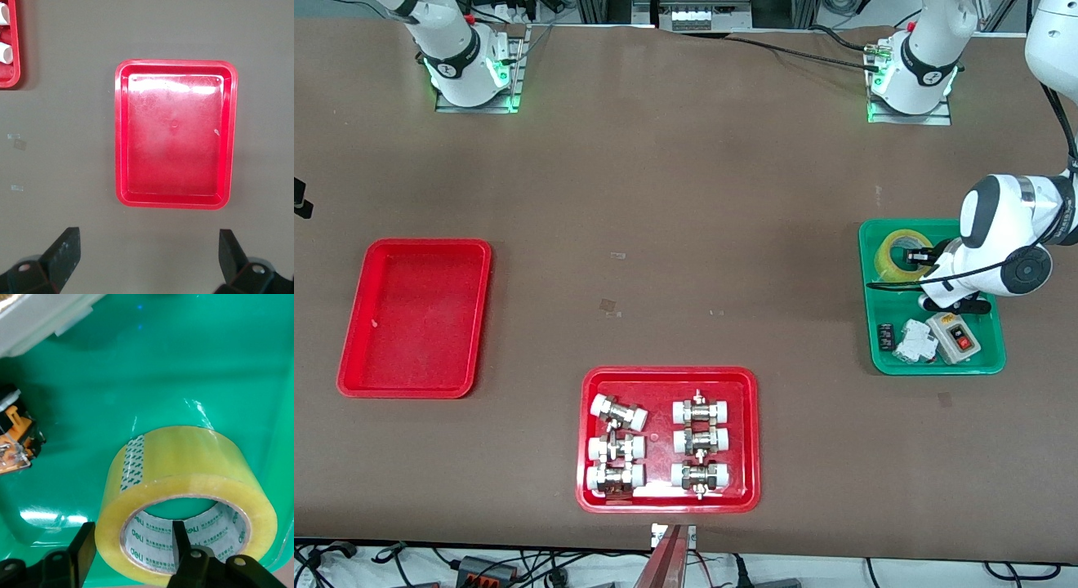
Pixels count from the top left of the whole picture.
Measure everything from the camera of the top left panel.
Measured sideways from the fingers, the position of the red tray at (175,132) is 0.034 meters right.
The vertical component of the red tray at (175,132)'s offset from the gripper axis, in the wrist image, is 0.051 meters up.
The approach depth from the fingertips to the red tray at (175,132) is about 0.400 meters.
